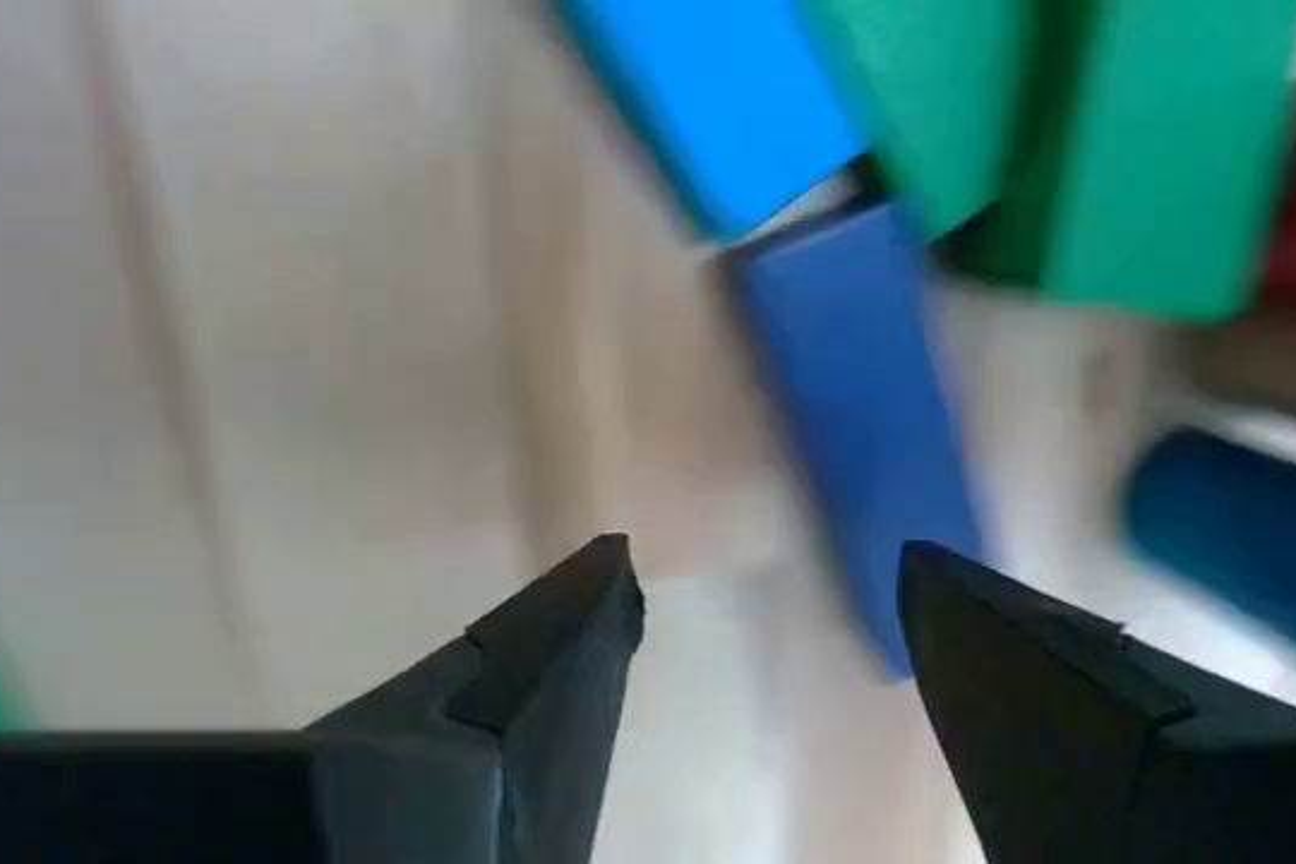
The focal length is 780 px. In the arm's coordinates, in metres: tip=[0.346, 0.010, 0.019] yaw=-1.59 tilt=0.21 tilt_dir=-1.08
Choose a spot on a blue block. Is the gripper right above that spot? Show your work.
Blue block: pixel (834, 279)
Spot straight below the gripper: (743, 513)
Error right in the image ~ 0.009 m
Error up in the image ~ 0.040 m
Image right, in the arm's axes = (cos(yaw), sin(yaw)) = (cos(-1.59), sin(-1.59)) = (-0.019, -1.000)
Image up, in the arm's axes = (-sin(yaw), cos(yaw)) = (1.000, -0.019)
Move = error right * image right + error up * image up = 0.009 * (-0.019, -1.000) + 0.040 * (1.000, -0.019) = (0.040, -0.010) m
Target = tip + move = (0.346, 0.010) + (0.040, -0.010) = (0.386, 0.000) m
Distance to move = sqrt(0.040**2 + (-0.010)**2) = 0.041 m
Lined up (within 0.02 m)? 0.041 >= 0.02, so no
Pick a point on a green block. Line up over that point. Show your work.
Green block: pixel (1122, 226)
Spot straight below the gripper: (743, 513)
Error right in the image ~ 0.042 m
Error up in the image ~ 0.047 m
Image right, in the arm's axes = (cos(yaw), sin(yaw)) = (cos(-1.59), sin(-1.59)) = (-0.019, -1.000)
Image up, in the arm's axes = (-sin(yaw), cos(yaw)) = (1.000, -0.019)
Move = error right * image right + error up * image up = 0.042 * (-0.019, -1.000) + 0.047 * (1.000, -0.019) = (0.046, -0.043) m
Target = tip + move = (0.346, 0.010) + (0.046, -0.043) = (0.392, -0.033) m
Distance to move = sqrt(0.046**2 + (-0.043)**2) = 0.063 m
Lined up to begin with (within 0.02 m)? 0.063 >= 0.02, so no
